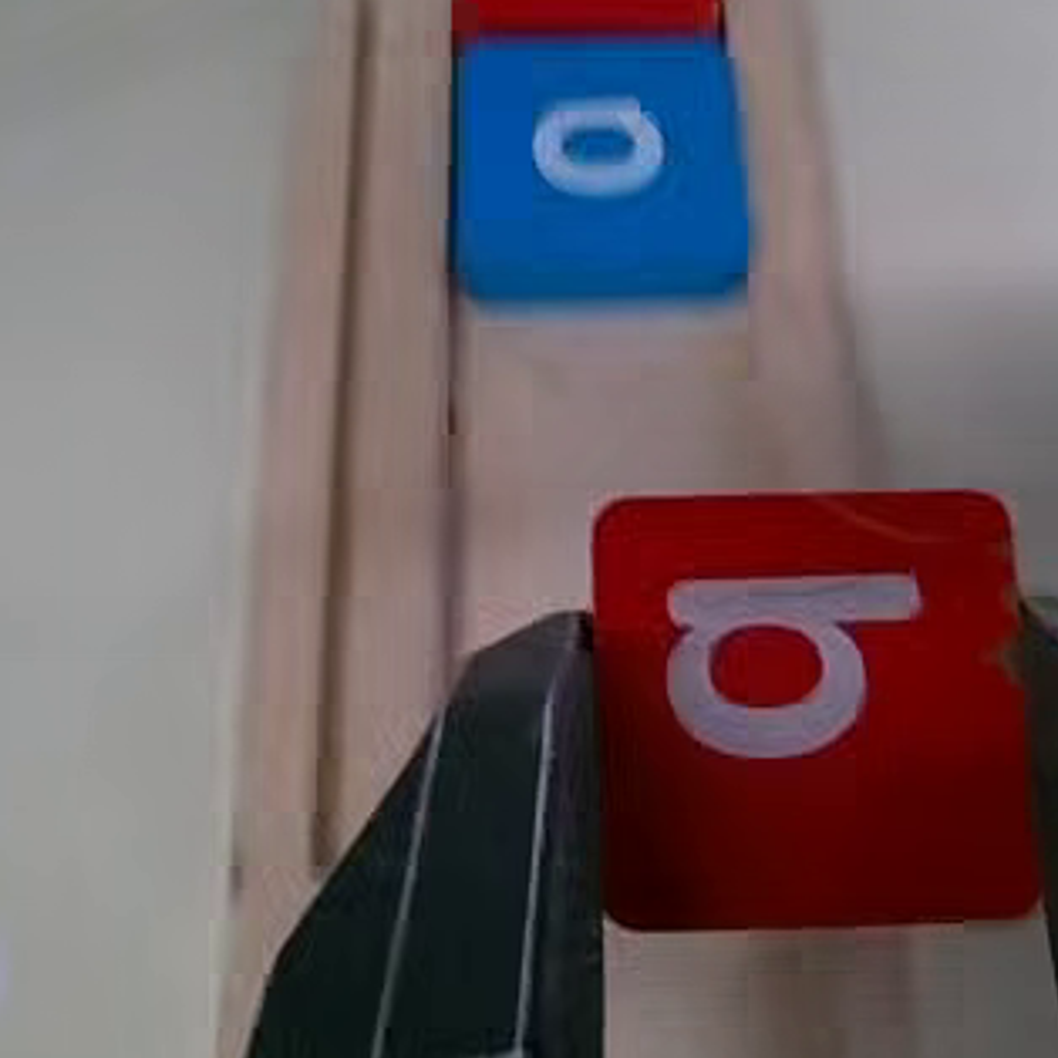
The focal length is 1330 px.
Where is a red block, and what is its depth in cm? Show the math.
Position in the image: (810, 695)
Endpoints: (805, 496), (822, 924)
Size in pixels = √((822 − 805)² + (924 − 496)²) = 428 px
Real size ≈ 3.2 cm
Depth = focal length × real size ÷ size in pixels = 1330 × 3.2 ÷ 428 = 9.9 cm
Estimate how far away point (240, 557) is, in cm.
13.4
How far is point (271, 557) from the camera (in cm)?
13.4
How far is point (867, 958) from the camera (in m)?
0.120
